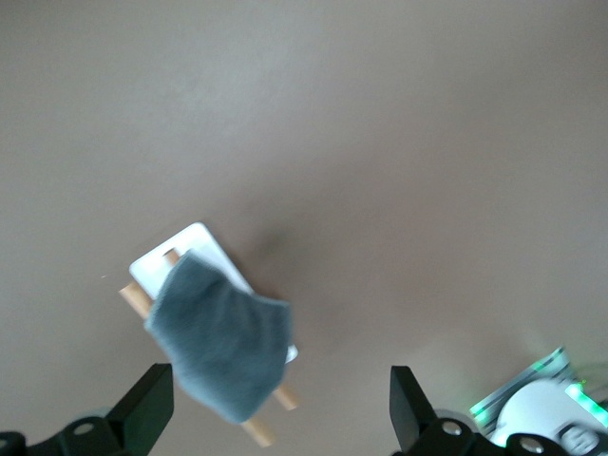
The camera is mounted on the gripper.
Using depth, how far is the spot at pixel (521, 390) from the towel located at (224, 347)? Answer in cm. Answer in a sentence.
The estimated distance from the towel located at (224, 347) to the spot at pixel (521, 390) is 54.1cm.
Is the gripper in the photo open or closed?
The gripper is open.
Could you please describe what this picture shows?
The picture shows a blue-grey cloth draped over a white object with light wooden bars on a plain greyish-brown surface, with two dark gripper fingers at the bottom edge and a white device with green lights at the lower right.
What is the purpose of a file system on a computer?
A file system organises how data is stored and retrieved on a storage device.
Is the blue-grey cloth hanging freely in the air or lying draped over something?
The cloth is lying draped over a white object with wooden bars.
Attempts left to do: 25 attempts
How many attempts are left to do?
25 attempts
